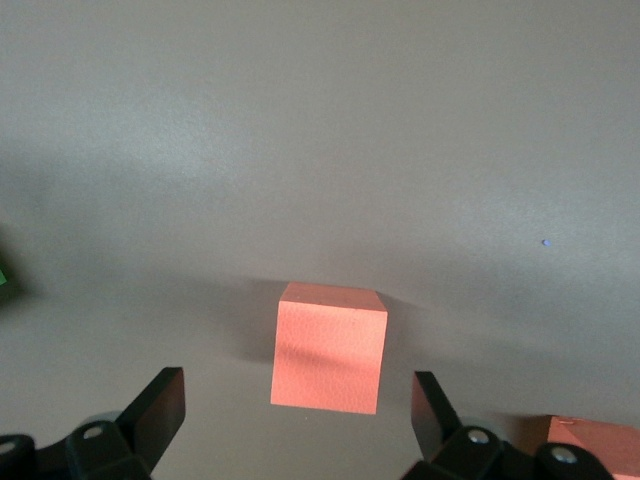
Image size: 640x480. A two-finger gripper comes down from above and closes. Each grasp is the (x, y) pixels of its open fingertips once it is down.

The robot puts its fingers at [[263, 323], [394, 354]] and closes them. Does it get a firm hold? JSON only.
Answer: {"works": true}

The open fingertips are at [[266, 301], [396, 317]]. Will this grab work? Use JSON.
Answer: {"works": true}

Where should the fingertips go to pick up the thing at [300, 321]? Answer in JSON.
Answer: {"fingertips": [[264, 333], [393, 346]]}

